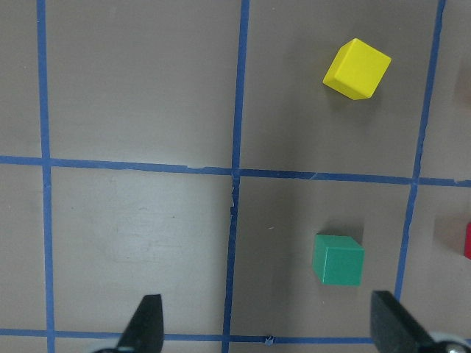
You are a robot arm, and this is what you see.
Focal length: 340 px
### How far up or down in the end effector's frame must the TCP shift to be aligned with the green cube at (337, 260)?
2.9 inches down

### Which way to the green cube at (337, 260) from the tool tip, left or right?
right

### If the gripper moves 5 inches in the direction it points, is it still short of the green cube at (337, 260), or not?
yes

